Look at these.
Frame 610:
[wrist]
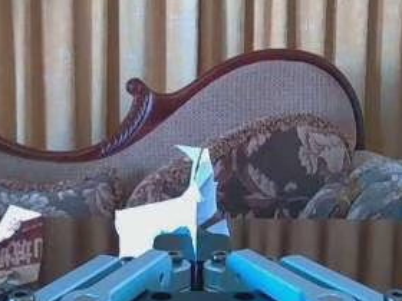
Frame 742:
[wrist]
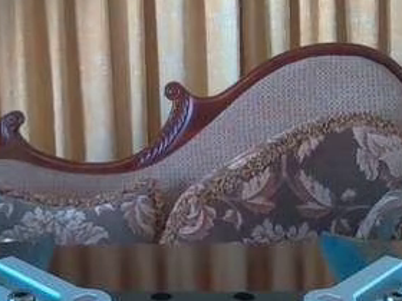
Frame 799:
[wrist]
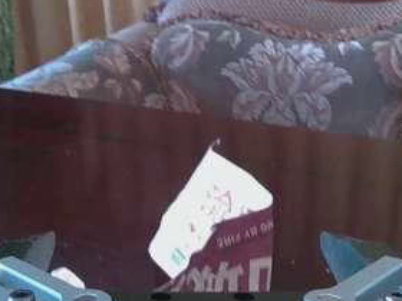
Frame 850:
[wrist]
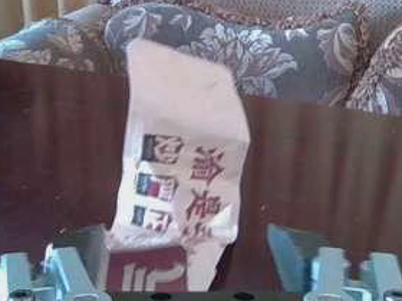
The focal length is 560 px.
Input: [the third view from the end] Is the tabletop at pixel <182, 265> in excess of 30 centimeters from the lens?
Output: yes
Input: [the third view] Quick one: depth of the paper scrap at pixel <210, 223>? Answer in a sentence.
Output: The camera is 24 centimeters from the paper scrap at pixel <210, 223>.
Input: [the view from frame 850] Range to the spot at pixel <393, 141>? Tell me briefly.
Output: Depth: 42 centimeters.
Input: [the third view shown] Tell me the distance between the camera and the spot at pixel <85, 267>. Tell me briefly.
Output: About 31 centimeters.
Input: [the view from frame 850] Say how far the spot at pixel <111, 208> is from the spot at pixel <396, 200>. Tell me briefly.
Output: Somewhere around 17 centimeters.
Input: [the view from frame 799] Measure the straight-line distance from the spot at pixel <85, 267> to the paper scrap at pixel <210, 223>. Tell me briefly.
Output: About 11 centimeters apart.
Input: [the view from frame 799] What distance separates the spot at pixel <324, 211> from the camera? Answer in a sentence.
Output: It's 35 centimeters away.
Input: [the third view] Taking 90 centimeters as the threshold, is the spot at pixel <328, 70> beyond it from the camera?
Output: yes
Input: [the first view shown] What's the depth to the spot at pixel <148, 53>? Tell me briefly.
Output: About 247 centimeters.
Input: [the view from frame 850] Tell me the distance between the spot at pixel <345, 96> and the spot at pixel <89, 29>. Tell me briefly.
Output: ~72 centimeters
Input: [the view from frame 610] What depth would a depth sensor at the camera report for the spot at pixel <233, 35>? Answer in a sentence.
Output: It's roughly 251 centimeters from the lens.
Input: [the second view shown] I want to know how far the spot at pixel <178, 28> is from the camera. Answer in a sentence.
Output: I'd say 233 centimeters.
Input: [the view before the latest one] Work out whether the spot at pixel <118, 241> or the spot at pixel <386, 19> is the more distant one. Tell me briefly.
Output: The spot at pixel <386, 19>.
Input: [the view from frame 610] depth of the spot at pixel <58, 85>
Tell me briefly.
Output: Around 247 centimeters.
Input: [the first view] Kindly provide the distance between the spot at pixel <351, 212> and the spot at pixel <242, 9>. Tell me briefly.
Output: Close to 138 centimeters.
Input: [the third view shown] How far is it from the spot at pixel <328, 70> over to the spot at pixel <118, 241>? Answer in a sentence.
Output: They're about 112 centimeters apart.
